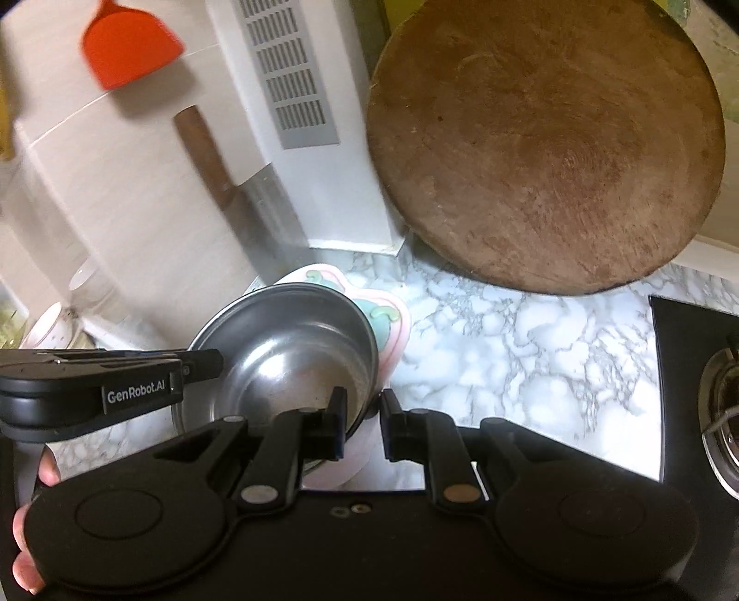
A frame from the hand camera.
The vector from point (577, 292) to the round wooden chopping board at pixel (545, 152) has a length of 19.7 cm.
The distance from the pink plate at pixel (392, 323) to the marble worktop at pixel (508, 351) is 24.7 cm.
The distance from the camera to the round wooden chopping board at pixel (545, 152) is 26.4 cm.
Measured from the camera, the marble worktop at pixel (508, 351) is 36.7 cm away.
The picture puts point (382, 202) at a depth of 39.4 cm.
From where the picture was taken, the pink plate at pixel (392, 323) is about 17.5 cm away.
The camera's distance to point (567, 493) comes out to 5.1 cm.
